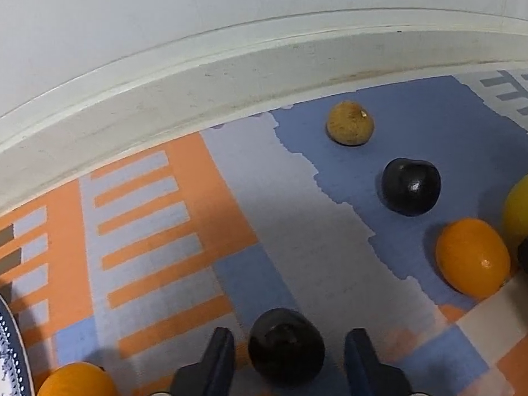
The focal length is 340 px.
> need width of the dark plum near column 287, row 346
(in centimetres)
Around 2.8 centimetres
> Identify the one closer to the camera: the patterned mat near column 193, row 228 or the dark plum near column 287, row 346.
The dark plum
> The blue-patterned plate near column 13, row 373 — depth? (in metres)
Around 0.105 metres
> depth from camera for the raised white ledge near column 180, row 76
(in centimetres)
Around 20.5 centimetres
